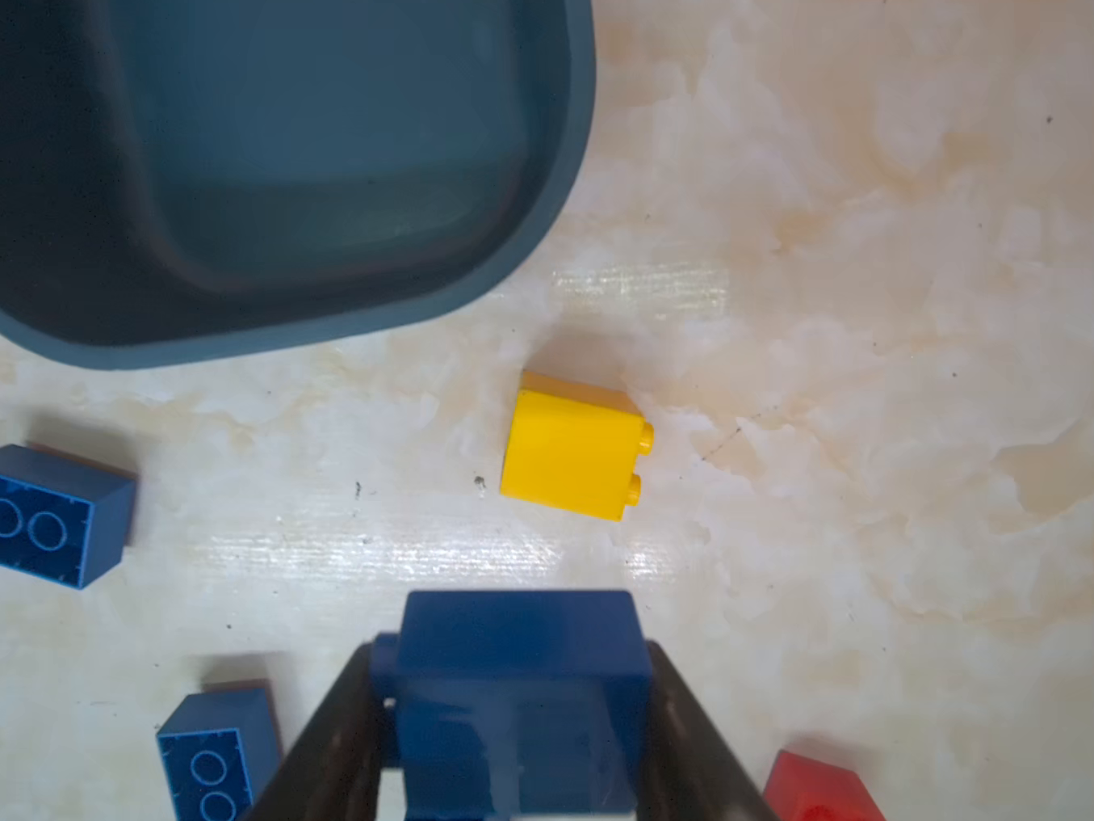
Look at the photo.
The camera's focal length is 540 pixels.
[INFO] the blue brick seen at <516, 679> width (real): 3.7 cm
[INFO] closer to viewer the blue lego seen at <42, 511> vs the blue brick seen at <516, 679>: The blue brick
